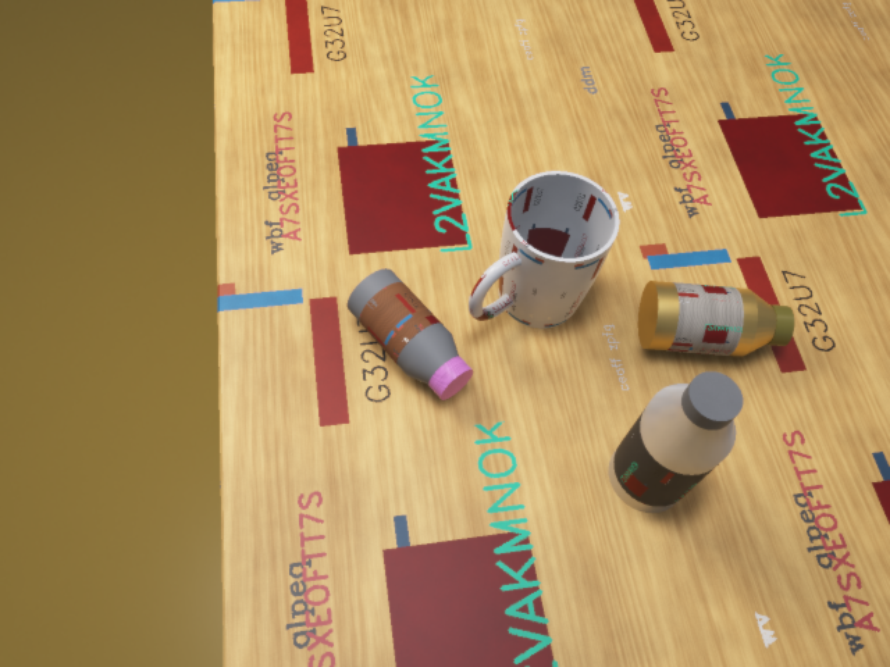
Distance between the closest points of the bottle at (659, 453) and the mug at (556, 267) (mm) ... 96
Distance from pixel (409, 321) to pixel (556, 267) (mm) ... 108
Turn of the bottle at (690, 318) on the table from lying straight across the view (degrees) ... 3
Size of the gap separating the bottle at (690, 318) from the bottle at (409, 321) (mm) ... 131
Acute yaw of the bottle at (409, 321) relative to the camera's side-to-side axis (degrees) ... 50
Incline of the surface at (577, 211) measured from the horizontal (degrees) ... 88
